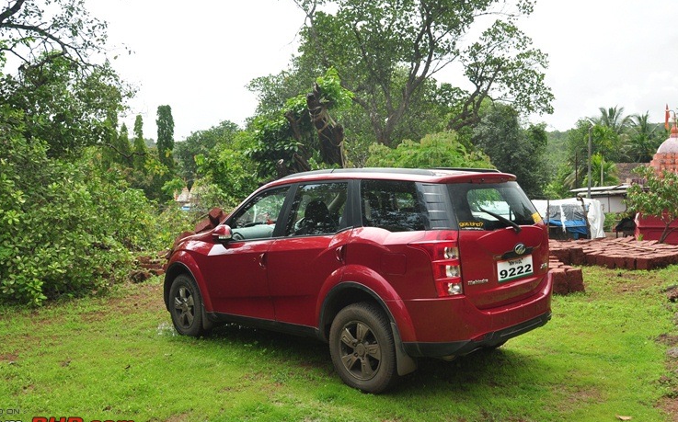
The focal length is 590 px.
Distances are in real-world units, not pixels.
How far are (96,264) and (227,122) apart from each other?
56.4m

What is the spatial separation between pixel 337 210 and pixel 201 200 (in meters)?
11.2

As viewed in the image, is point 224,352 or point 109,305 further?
point 109,305

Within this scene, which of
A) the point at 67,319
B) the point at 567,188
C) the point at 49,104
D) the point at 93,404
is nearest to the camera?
the point at 93,404

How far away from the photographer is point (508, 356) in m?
5.51

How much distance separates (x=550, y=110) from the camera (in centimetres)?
2815

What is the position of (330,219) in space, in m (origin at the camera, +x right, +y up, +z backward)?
(-0.07, -0.07, -4.98)

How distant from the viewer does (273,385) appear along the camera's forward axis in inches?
190

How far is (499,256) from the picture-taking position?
14.4 feet

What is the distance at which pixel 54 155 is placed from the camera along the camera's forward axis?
11.7 meters

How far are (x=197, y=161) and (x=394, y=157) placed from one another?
6.02 meters

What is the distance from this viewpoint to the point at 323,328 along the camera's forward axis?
15.9ft

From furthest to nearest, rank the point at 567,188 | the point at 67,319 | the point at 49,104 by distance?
the point at 567,188, the point at 49,104, the point at 67,319

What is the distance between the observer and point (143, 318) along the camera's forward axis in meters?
7.52

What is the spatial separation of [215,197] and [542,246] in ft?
37.7

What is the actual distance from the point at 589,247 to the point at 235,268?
30.8ft

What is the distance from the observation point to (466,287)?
13.7ft

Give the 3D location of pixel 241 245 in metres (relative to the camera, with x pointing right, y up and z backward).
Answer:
(-0.93, -0.33, -5.65)

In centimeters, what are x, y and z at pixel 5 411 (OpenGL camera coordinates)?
(-241, -145, -424)

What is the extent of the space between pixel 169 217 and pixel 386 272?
35.8ft

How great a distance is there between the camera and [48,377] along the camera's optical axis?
5.06 metres

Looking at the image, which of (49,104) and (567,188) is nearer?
(49,104)

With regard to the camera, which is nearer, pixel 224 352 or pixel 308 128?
pixel 224 352
